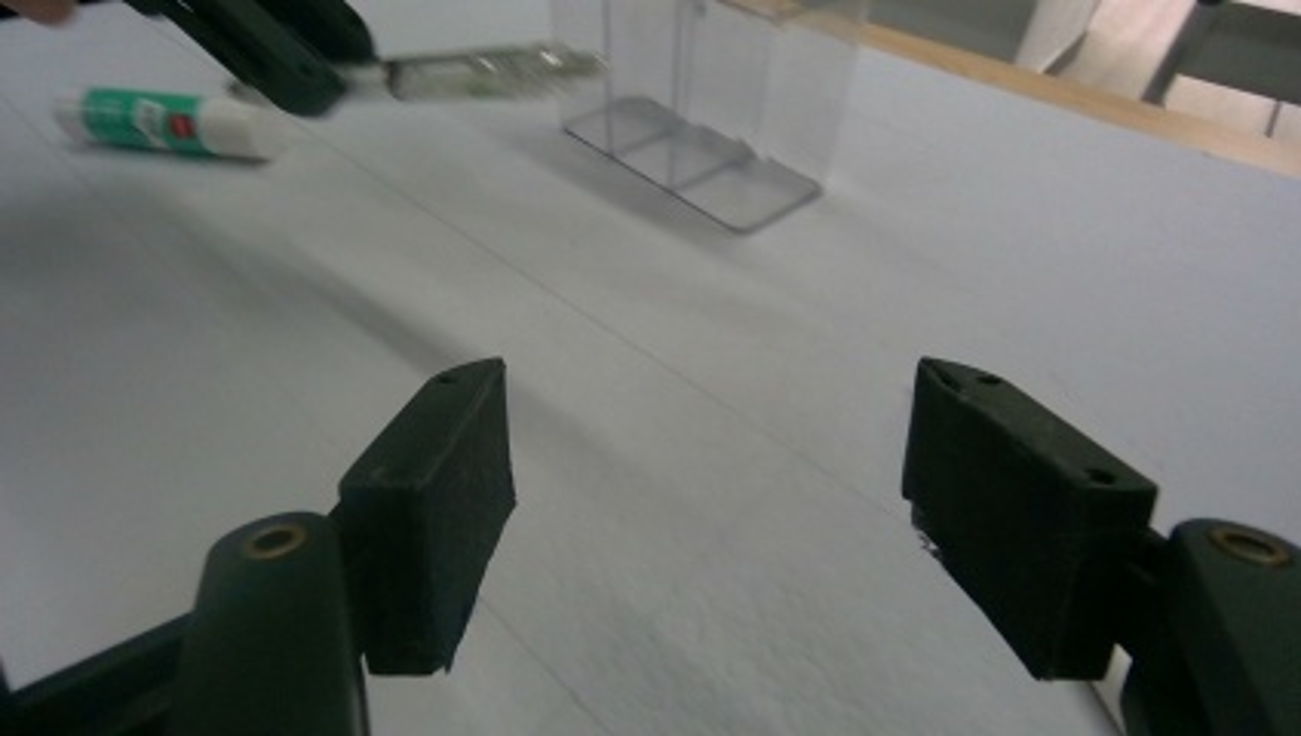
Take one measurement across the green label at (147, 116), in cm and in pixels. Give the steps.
Actual size ≈ 2.3 cm
Edge pixels: (145, 145), (150, 93)
Size in the image = sqrt((150 - 145)^2 + (145 - 93)^2) = 52 px
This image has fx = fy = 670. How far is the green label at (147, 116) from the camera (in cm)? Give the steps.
Depth = focal length * actual size / size in the image = 670 * 2.3 / 52 = 29.6 cm
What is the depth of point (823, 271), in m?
0.259
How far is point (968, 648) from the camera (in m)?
0.159
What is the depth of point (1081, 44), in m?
1.989
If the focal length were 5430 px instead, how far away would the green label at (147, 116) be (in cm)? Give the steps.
Depth = focal length * actual size / size in the image = 5430 * 2.3 / 52 = 240.2 cm
